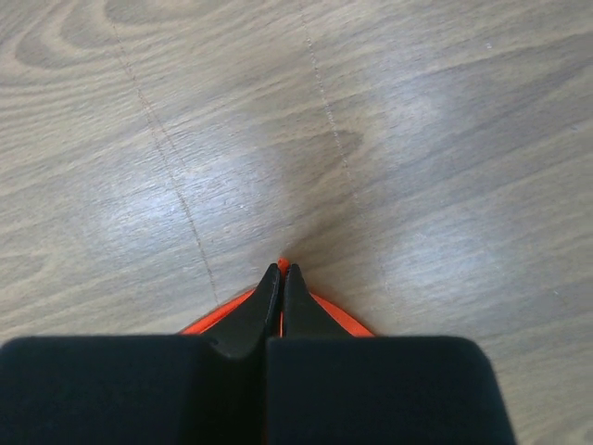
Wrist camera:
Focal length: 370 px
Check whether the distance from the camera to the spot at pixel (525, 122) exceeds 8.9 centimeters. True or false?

True.

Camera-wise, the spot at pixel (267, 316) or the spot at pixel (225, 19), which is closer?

The spot at pixel (267, 316) is the nearer one.

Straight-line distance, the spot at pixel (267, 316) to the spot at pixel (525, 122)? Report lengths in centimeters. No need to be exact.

Best guess: 12 centimeters.

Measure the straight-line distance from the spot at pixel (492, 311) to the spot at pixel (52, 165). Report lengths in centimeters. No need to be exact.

~20 centimeters

